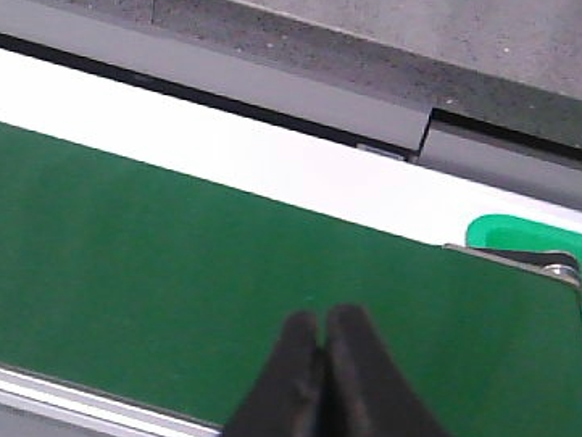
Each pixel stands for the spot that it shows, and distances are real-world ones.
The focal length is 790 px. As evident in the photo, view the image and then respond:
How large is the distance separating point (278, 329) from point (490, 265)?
0.429 feet

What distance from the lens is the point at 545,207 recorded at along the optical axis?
0.61 meters

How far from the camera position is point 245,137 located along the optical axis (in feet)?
1.95

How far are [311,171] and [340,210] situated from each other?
45 mm

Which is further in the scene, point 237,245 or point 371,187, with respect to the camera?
point 371,187

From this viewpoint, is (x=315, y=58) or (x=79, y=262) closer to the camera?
(x=79, y=262)

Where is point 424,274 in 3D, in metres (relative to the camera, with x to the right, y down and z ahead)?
(0.068, 0.029, 0.407)

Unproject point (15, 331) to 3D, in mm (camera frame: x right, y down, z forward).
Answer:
(-110, 45, 331)

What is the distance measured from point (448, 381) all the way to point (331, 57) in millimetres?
292

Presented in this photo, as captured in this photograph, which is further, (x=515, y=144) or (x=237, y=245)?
(x=515, y=144)

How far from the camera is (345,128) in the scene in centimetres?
61.6

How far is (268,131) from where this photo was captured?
24.00 inches

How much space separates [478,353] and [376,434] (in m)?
0.30

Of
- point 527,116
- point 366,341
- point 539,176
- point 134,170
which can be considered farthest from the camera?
point 539,176

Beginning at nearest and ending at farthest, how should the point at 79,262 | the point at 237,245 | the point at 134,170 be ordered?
the point at 79,262
the point at 237,245
the point at 134,170

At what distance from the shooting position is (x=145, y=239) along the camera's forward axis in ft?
1.27

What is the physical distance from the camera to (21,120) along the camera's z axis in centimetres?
55.7

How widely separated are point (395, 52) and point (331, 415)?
19.44 inches

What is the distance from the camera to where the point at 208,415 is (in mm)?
317

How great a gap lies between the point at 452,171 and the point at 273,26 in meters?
0.18

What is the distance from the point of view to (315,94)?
603 mm

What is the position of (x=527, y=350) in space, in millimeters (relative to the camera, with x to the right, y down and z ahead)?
(112, 62, 379)

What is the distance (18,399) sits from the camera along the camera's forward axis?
12.65 inches
